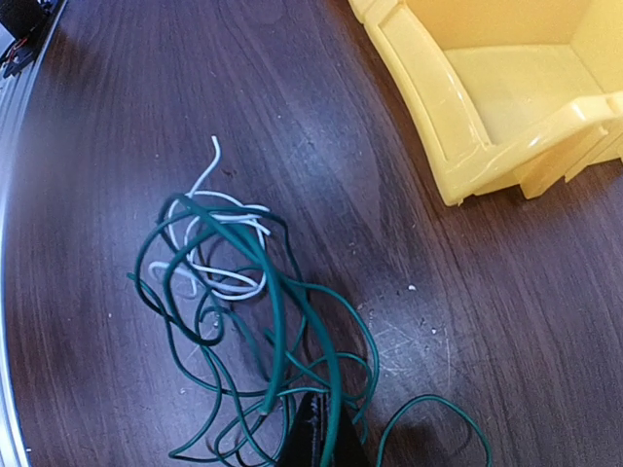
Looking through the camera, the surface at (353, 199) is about 6.2 inches away.
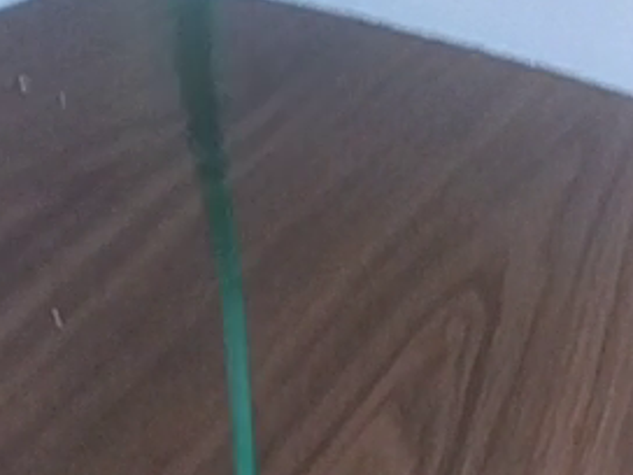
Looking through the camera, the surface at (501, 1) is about 21.9 inches away.
